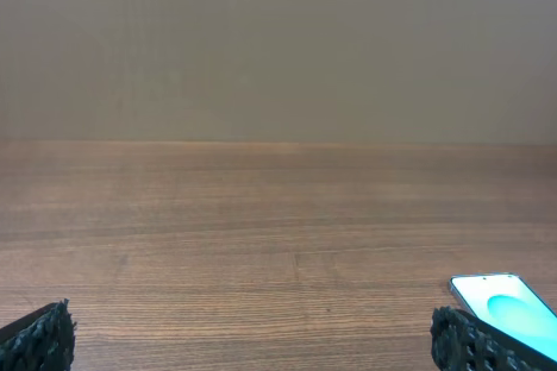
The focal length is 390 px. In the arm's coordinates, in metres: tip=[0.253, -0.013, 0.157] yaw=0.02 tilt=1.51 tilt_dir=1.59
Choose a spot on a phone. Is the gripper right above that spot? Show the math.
Phone: pixel (496, 296)
Where the gripper would land: below the image
Gap right in the image ≈ 0.216 m
Gap up in the image ≈ 0.182 m
Image right, in the arm's axes = (cos(yaw), sin(yaw)) = (cos(0.02), sin(0.02)) = (1.000, 0.020)
Image up, in the arm's axes = (-sin(yaw), cos(yaw)) = (-0.020, 1.000)
Move = gap right × image right + gap up × image up = 0.216 × (1.000, 0.020) + 0.182 × (-0.020, 1.000) = (0.212, 0.186) m
Goal = tip + move = (0.253, -0.013) + (0.212, 0.186) = (0.465, 0.173) m
Distance to move = √(0.212² + 0.186²) = 0.282 m
Lined up (within 0.02 m)? 0.282 ≥ 0.02, so no
